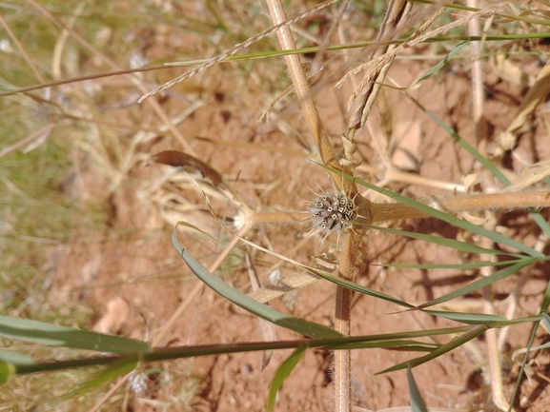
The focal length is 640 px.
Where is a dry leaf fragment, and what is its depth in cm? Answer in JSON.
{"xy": [262, 323], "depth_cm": 27.3}
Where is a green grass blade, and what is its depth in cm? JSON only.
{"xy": [443, 215], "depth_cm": 19.8}
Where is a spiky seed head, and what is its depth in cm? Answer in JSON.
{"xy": [333, 212], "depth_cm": 20.8}
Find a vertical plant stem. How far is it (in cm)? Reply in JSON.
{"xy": [345, 327], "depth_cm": 20.8}
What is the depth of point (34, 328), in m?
0.178
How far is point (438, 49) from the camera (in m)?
0.313
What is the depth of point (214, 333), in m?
0.331
